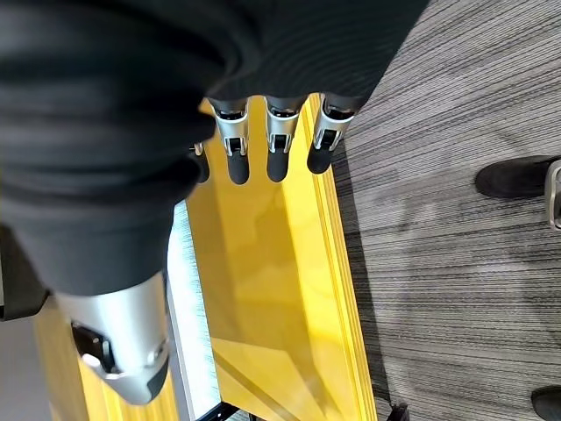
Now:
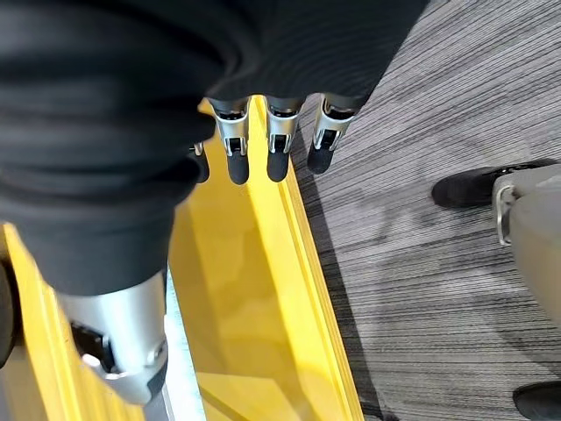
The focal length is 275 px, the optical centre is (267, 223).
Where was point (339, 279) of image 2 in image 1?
[362, 262]
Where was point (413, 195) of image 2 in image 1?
[453, 180]
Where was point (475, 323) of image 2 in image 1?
[503, 319]
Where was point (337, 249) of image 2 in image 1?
[363, 232]
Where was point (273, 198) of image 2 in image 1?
[304, 172]
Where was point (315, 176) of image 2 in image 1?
[348, 154]
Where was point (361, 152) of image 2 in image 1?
[402, 129]
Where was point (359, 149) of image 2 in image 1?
[400, 126]
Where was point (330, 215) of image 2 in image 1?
[359, 196]
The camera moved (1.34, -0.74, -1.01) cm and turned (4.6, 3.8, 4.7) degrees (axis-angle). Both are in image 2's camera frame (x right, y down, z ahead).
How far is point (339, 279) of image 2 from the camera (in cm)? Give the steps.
Same point in image 1: (362, 262)
Lens distortion: small
With the camera's turn undone = (362, 262) rotated by (-4.6, -3.8, -4.7) degrees = (347, 277)
Disparity in x = 347 - 339 = 8 px, too small to triangulate
Depth ~ 63.2 cm
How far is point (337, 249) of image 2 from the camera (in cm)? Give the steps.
Same point in image 1: (363, 232)
Lens distortion: small
With the camera's turn undone = (363, 232) rotated by (-4.6, -3.8, -4.7) degrees = (345, 247)
Disparity in x = 345 - 337 = 8 px, too small to triangulate
Depth ~ 62.8 cm
